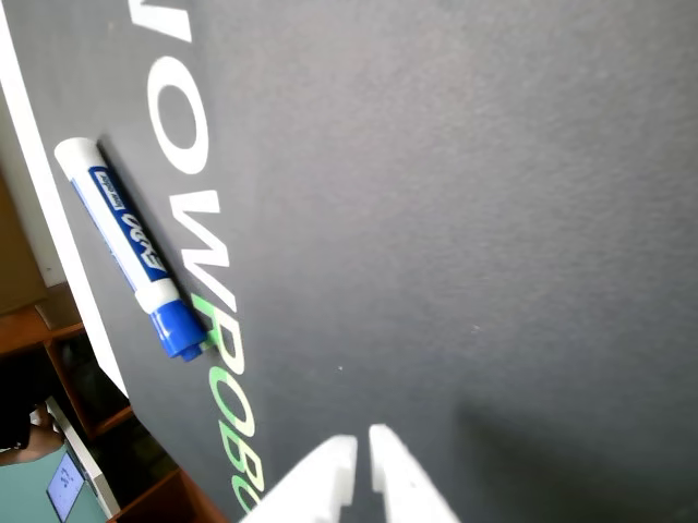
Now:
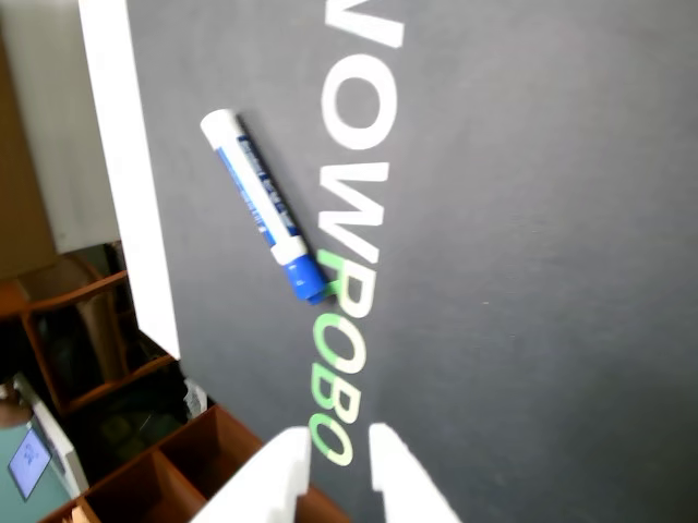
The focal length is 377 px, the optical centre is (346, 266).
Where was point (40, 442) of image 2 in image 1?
[75, 466]
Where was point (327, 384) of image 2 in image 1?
[234, 445]
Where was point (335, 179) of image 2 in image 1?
[182, 211]
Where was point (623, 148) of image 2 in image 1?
[437, 155]
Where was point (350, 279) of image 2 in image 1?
[223, 329]
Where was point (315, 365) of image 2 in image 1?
[221, 423]
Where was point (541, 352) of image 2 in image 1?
[409, 440]
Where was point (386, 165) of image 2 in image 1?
[215, 193]
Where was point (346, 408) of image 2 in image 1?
[254, 473]
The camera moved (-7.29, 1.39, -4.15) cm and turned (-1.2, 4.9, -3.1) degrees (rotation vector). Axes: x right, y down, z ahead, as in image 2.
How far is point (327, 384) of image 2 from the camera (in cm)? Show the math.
Same point in image 1: (234, 445)
Lens distortion: small
With the camera's turn undone = (234, 445) rotated by (1.2, -4.9, 3.1) degrees = (190, 433)
Shift in x = 190 - 327 = -137 px
Pixels from centre = 190 - 346 = -156 px
Depth = (focal length * move right - pixels from centre * move ahead) / shift = (377 * (-7.29) - (-156) * (-4.15)) / (-137) = (-2748.33 - 647.4) / (-137) = -3395.73 / (-137) = 24.8 cm
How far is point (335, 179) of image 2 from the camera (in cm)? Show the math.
Same point in image 1: (182, 211)
Lens distortion: small
With the camera's turn undone = (182, 211) rotated by (1.2, -4.9, 3.1) degrees = (145, 190)
Shift in x = 145 - 335 = -190 px
Pixels from centre = 145 - 346 = -201 px
Depth = (focal length * move right - pixels from centre * move ahead) / shift = (377 * (-7.29) - (-201) * (-4.15)) / (-190) = (-2748.33 - 834.15) / (-190) = -3582.48 / (-190) = 18.9 cm
